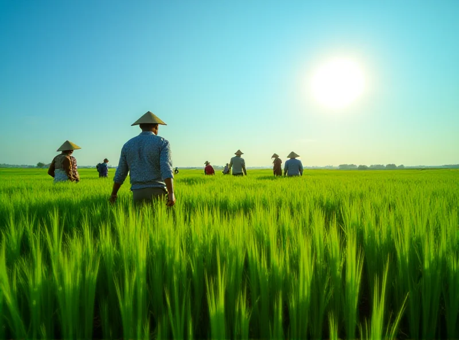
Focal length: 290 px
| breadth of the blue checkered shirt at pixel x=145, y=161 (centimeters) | 59 |
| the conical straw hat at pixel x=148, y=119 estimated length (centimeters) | 37 |
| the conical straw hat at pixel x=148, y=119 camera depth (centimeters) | 308 |
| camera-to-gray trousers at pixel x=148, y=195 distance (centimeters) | 302 |
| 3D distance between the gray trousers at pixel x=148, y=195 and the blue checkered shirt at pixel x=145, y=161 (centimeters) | 36 |
